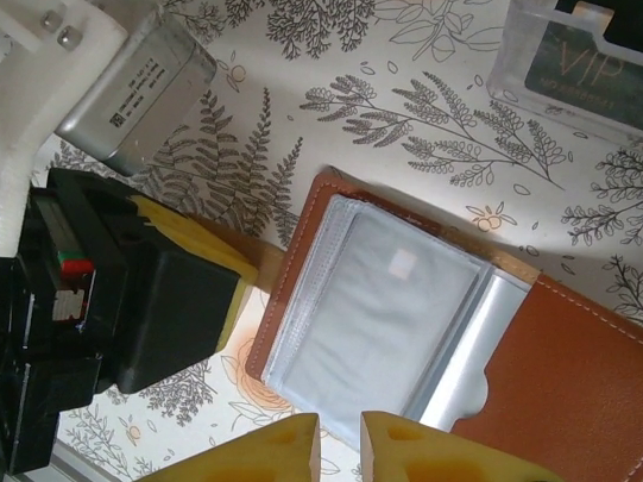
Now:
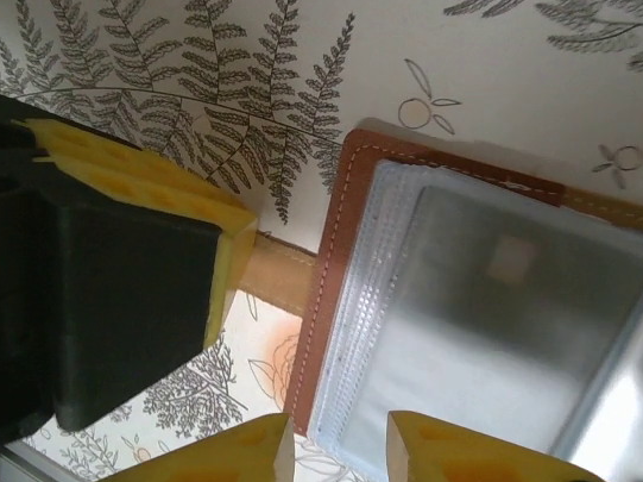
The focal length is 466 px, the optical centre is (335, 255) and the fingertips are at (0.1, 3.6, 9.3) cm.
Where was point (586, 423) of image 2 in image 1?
[436, 377]
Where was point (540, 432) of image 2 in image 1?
[404, 387]
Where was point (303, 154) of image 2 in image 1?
[267, 217]
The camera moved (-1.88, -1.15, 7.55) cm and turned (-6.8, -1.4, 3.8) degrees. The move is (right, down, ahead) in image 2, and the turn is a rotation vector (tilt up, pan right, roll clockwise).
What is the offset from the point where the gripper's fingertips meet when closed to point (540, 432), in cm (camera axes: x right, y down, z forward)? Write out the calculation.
Same point in image 1: (404, 387)
Lens distortion: small
Corrected for the turn = (404, 387) rotated by (6.8, 1.4, -3.8) degrees = (420, 324)
Parallax in x = 420 - 540 = -120 px
Pixels from centre = 420 - 335 = 85 px
Depth = (focal length * move right - pixels from centre * move ahead) / parallax = (466 * (-1.88) - 85 * 7.55) / (-120) = (-876.08 - 641.75) / (-120) = -1517.83 / (-120) = 12.6 cm
Right of the camera = (x - centre x) * depth / focal length = (540 - 335) * 12.6 / 466 = 5.5 cm
Down from the camera = (y - centre y) * depth / focal length = (432 - 255) * 12.6 / 466 = 4.8 cm
From the fingertips = (right, down, depth) - fingertips = (5.5, 4.8, 12.6) - (0.1, 3.6, 9.3) = (5.4, 1.2, 3.3) cm
Is that point where the fingertips would close? no
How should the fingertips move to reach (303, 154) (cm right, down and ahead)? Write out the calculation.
Same point in image 1: (267, 217)
Lens distortion: small
Corrected for the turn = (267, 217) rotated by (6.8, 1.4, -3.8) degrees = (273, 165)
Parallax in x = 273 - 303 = -30 px
Pixels from centre = 273 - 335 = -62 px
Depth = (focal length * move right - pixels from centre * move ahead) / parallax = (466 * (-1.88) - (-62) * 7.55) / (-30) = (-876.08 - (-468.1)) / (-30) = -407.98 / (-30) = 13.6 cm
Right of the camera = (x - centre x) * depth / focal length = (303 - 335) * 13.6 / 466 = -0.9 cm
Down from the camera = (y - centre y) * depth / focal length = (154 - 255) * 13.6 / 466 = -2.9 cm
From the fingertips = (right, down, depth) - fingertips = (-0.9, -2.9, 13.6) - (0.1, 3.6, 9.3) = (-1.0, -6.5, 4.3) cm
Is that point where the fingertips would close? no
